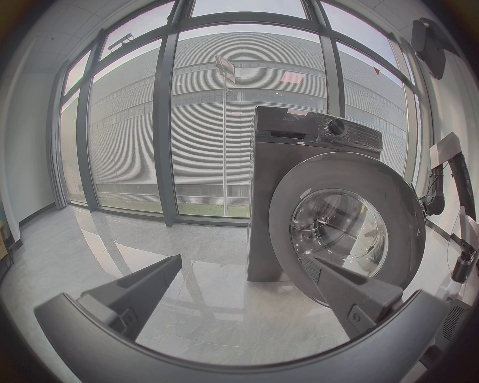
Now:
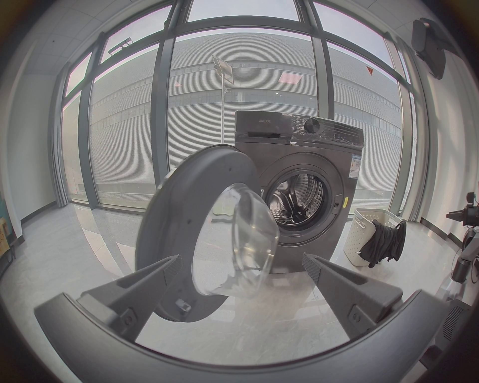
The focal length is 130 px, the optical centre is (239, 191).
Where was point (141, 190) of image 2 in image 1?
[142, 191]
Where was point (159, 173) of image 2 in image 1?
[161, 173]
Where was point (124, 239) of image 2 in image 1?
[126, 244]
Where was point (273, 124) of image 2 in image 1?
[297, 123]
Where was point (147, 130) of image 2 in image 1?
[148, 128]
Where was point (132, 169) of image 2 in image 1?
[133, 169]
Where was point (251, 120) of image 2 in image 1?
[274, 118]
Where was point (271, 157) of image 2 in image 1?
[294, 160]
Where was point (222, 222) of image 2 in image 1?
moved
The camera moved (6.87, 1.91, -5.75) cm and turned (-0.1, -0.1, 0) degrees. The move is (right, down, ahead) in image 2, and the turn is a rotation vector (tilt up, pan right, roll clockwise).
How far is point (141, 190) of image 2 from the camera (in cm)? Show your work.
Same point in image 1: (142, 191)
Lens distortion: too large to triangulate
Depth by eye ≈ 125.7 cm
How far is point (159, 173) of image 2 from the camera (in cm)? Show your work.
Same point in image 1: (161, 173)
Lens distortion: too large to triangulate
Depth by eye ≈ 103.9 cm
